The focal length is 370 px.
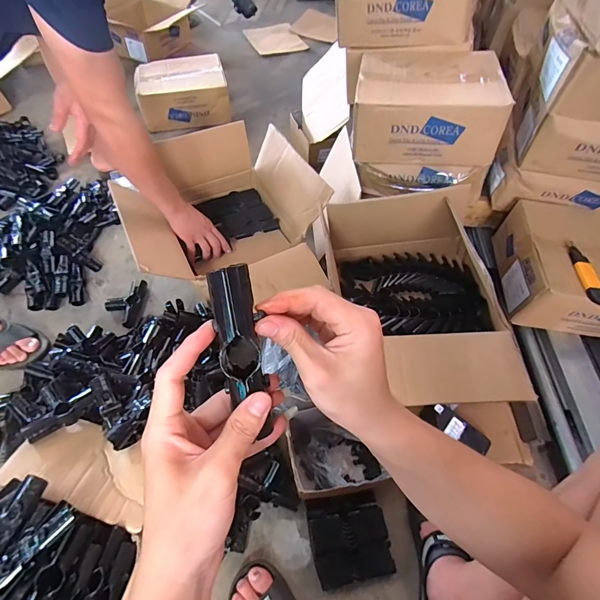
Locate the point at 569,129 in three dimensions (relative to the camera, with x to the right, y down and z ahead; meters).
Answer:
(0.562, -0.355, 0.768)

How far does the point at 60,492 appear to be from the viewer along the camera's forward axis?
0.581 m

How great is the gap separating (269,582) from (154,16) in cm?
260.0

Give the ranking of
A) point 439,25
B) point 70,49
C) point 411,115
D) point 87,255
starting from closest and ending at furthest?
1. point 70,49
2. point 411,115
3. point 439,25
4. point 87,255

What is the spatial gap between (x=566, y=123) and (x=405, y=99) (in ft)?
1.096

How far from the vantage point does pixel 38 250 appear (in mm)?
1007

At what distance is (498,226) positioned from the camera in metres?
1.017

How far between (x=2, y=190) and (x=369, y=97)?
1162 millimetres

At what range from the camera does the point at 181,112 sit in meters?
1.409

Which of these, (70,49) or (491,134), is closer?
(70,49)

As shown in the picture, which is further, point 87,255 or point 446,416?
point 87,255

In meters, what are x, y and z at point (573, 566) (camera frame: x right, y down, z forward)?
(0.220, 0.214, 0.297)

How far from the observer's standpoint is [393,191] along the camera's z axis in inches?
37.55

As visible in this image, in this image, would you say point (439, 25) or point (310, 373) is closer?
point (310, 373)

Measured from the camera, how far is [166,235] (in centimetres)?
89.7

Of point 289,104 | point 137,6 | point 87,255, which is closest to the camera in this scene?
point 87,255

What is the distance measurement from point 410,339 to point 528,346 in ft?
1.264

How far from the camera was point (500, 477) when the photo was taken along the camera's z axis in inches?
12.55

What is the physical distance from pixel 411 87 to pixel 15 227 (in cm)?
112.1

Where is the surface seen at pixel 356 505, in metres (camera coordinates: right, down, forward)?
(0.104, 0.378, 0.678)

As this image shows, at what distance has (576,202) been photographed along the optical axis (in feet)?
2.913

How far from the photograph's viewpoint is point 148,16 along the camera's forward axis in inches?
80.15

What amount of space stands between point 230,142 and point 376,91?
42.2cm
